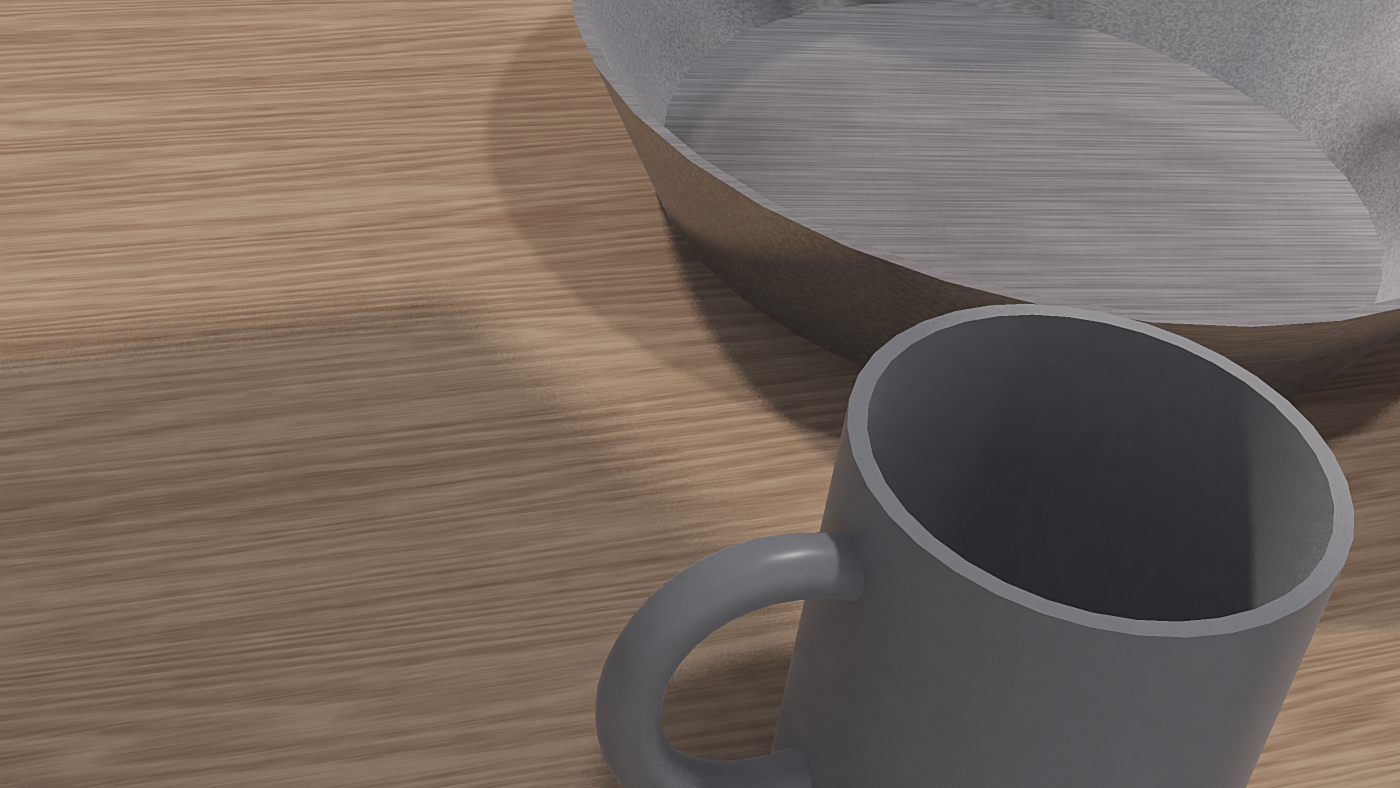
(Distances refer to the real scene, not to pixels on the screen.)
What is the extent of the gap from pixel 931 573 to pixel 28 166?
0.28 metres

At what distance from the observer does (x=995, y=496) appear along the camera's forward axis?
35.5cm

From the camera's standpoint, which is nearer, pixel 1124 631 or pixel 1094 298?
pixel 1124 631

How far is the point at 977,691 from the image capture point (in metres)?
0.29

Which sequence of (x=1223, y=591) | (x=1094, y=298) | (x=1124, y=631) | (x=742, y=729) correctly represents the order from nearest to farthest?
(x=1124, y=631) → (x=1223, y=591) → (x=742, y=729) → (x=1094, y=298)

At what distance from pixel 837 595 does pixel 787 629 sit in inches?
3.54

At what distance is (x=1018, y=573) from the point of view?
1.200 ft

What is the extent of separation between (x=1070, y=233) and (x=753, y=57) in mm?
106

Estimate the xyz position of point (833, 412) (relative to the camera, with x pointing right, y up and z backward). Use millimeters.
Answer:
(29, -4, -440)

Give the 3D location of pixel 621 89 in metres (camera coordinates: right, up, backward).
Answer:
(-0.017, 0.067, -0.448)

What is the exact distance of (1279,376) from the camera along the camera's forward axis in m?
0.44

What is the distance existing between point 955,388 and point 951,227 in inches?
6.62

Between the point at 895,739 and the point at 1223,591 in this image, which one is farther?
the point at 1223,591

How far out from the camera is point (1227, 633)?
0.905 ft

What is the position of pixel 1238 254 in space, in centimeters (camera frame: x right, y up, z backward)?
(13.4, 3.5, -50.5)

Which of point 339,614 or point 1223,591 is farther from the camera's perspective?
point 339,614

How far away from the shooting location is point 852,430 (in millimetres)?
300

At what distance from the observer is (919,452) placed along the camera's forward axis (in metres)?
0.34

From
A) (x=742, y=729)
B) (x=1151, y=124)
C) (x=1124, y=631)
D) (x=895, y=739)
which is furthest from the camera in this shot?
(x=1151, y=124)

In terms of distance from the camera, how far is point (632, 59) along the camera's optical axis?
508 mm

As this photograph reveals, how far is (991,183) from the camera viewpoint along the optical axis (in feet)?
1.70

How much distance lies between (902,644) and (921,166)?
0.810 ft

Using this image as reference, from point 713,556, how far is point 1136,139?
29.2cm
